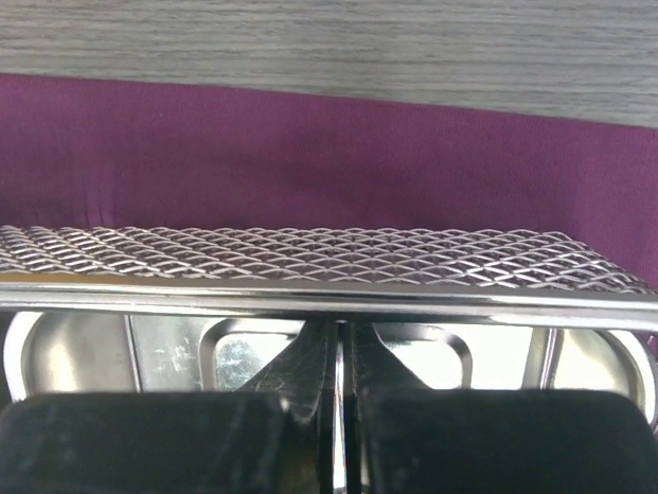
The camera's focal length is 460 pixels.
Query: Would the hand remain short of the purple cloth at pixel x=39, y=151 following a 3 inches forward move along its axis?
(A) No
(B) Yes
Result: (A) No
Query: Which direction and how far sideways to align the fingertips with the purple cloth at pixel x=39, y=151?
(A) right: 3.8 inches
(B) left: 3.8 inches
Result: (B) left: 3.8 inches
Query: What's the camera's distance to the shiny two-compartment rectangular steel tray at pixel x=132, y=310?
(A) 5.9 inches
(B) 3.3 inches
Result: (B) 3.3 inches
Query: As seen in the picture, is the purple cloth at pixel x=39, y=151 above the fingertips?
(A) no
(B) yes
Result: (B) yes
